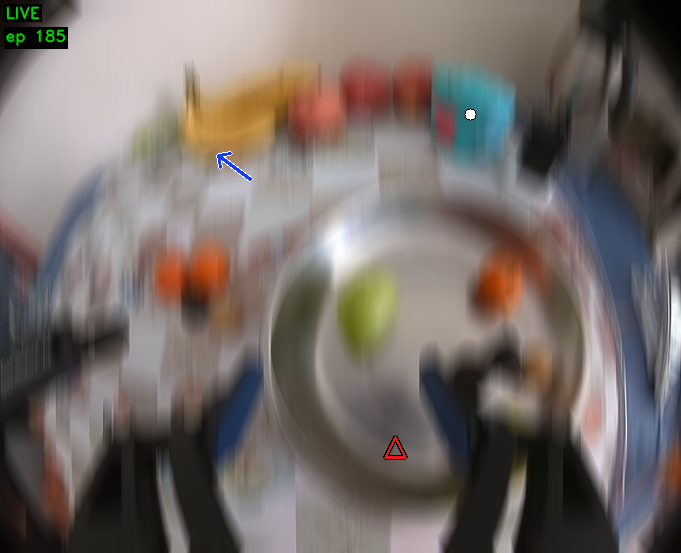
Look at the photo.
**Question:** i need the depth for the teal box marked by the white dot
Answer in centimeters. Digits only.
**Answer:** 19

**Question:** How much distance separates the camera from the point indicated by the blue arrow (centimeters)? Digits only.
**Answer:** 29

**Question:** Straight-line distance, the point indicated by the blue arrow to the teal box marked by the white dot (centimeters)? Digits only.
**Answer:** 31

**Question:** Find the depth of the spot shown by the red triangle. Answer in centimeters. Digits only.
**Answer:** 15

